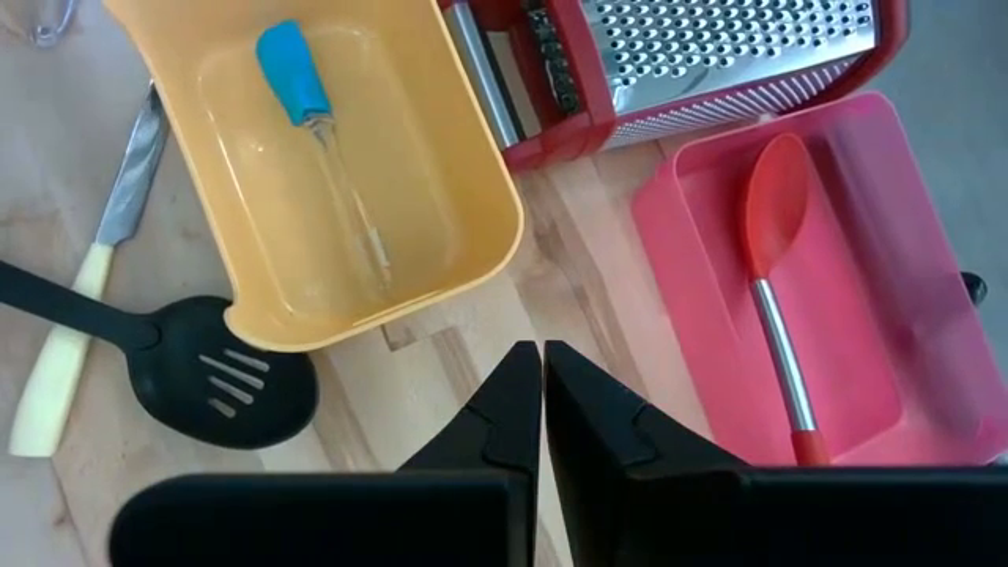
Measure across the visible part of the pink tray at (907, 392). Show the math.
Real span ≈ 19.8 cm
Edge pixels: (687, 360), (954, 259)
Span in pixels = √((954 - 687)² + (360 - 259)²) = 285 px
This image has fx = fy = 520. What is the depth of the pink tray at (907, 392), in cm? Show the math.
Distance = focal length · real span / span in pixels = 520 · 19.8 / 285 = 36.1 cm
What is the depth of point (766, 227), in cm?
36.3
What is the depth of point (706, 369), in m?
0.333
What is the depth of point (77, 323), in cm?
25.3
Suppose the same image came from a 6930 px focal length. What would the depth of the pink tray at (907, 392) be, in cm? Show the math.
Distance = focal length · real span / span in pixels = 6930 · 19.8 / 285 = 481.5 cm
